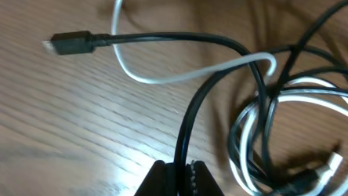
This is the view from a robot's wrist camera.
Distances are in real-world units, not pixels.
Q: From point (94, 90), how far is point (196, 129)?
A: 0.080 m.
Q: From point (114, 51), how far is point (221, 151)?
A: 0.109 m.
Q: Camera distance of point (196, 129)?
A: 0.193 m.
